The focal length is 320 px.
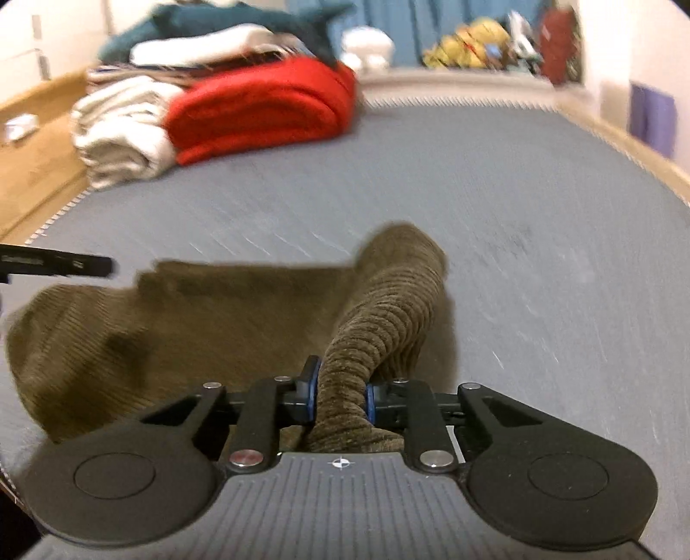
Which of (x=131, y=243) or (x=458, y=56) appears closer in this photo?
(x=131, y=243)

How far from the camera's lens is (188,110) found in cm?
78.9

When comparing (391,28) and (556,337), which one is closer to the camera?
(556,337)

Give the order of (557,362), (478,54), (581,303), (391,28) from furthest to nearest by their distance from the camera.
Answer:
(391,28) > (478,54) > (581,303) > (557,362)

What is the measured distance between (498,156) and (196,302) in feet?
2.120

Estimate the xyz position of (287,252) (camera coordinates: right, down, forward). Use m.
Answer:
(-0.075, -0.050, 0.426)

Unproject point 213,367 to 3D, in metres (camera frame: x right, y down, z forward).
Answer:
(-0.110, 0.065, 0.250)

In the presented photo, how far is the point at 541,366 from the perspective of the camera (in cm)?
23.4

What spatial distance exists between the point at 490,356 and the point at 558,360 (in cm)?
6.5

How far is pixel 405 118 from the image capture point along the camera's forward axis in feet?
3.111

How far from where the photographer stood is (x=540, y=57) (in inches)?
36.69

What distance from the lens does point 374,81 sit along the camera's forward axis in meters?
1.136

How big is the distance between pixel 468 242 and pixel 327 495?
0.380 meters

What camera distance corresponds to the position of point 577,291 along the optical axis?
0.286 metres

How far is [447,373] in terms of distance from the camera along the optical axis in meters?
0.250

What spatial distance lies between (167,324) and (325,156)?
58.7cm

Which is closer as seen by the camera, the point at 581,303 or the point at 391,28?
the point at 581,303

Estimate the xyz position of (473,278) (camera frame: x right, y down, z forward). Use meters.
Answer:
(0.140, -0.013, 0.330)

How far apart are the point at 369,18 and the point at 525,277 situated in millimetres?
1881

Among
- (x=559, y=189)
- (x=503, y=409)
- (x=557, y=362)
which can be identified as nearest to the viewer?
(x=503, y=409)

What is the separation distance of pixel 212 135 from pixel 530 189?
0.895m

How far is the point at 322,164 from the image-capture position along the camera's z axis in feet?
2.255

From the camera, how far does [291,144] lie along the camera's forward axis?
88.0cm
